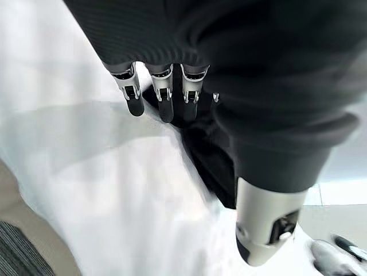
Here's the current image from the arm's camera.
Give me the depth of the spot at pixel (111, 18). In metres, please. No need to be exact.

0.06 metres.

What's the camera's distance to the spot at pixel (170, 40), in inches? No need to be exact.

3 inches.

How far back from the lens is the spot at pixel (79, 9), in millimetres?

65 millimetres.

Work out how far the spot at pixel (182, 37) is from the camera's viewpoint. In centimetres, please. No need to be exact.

6 centimetres.

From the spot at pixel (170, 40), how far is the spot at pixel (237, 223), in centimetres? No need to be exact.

9 centimetres.

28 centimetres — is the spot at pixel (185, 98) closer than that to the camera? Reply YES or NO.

YES.

